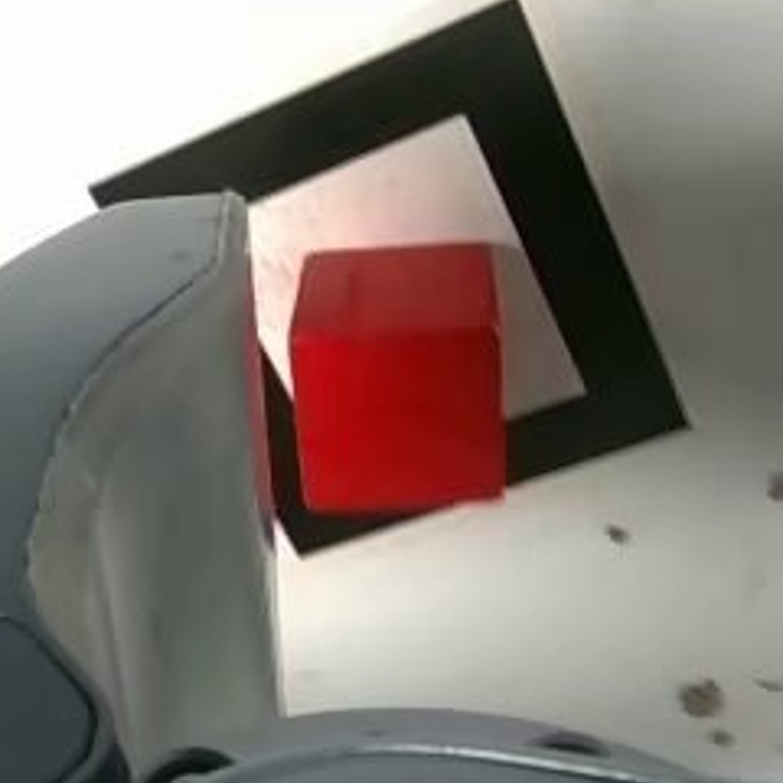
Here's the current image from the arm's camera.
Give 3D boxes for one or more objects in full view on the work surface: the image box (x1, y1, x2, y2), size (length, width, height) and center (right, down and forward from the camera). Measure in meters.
red cube: [290, 245, 506, 512], [0.044, 0.040, 0.037], [0.002, -0.005, 0.267] m

